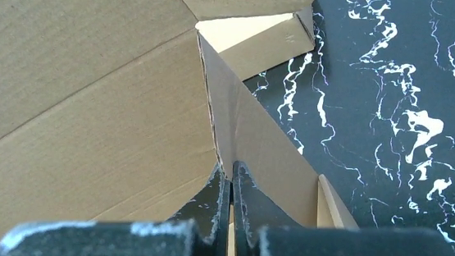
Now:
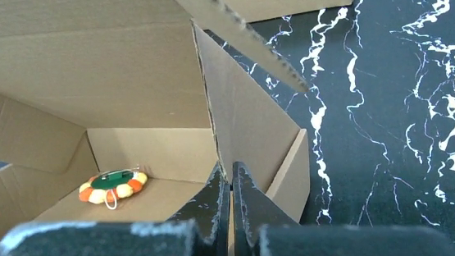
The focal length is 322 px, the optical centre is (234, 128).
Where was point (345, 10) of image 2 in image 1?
[310, 55]
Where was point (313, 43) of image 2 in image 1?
[287, 91]
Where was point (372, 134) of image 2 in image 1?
[346, 161]
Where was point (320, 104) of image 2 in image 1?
[298, 144]
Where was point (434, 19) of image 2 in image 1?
[385, 45]
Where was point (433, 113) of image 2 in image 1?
[396, 130]
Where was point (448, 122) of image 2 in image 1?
[411, 136]
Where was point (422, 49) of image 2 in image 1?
[379, 74]
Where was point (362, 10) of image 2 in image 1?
[324, 51]
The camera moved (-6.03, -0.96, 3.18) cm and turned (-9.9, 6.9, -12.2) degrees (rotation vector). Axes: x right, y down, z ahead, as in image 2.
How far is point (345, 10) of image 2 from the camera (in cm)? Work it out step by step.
In image 1: (310, 55)
Lens distortion: small
Without the rotation = (310, 55) rotated by (9.9, -6.9, 12.2) degrees = (293, 11)
Parallax in x = 293 - 345 = -52 px
Pixels from centre = 293 - 234 = 59 px
Depth = (focal length * move right - pixels from centre * move ahead) / parallax = (322 * (-6.03) - 59 * 3.18) / (-52) = (-1941.66 - 187.62) / (-52) = -2129.28 / (-52) = 40.9 cm
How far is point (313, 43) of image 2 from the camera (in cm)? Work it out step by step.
In image 1: (287, 91)
Lens distortion: small
Without the rotation = (287, 91) rotated by (9.9, -6.9, 12.2) degrees = (262, 43)
Parallax in x = 262 - 313 = -51 px
Pixels from centre = 262 - 234 = 28 px
Depth = (focal length * move right - pixels from centre * move ahead) / parallax = (322 * (-6.03) - 28 * 3.18) / (-51) = (-1941.66 - 89.04) / (-51) = -2030.7 / (-51) = 39.8 cm
